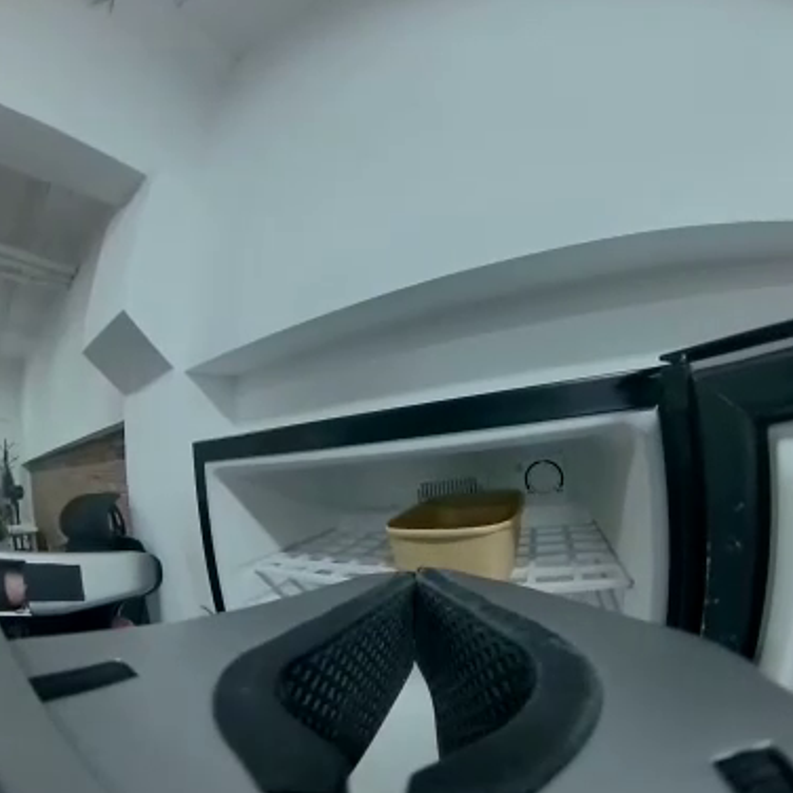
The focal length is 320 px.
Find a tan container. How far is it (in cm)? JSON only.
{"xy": [456, 534], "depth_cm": 23.3}
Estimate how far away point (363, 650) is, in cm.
7.7
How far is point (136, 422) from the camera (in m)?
0.830
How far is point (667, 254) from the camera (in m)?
0.437
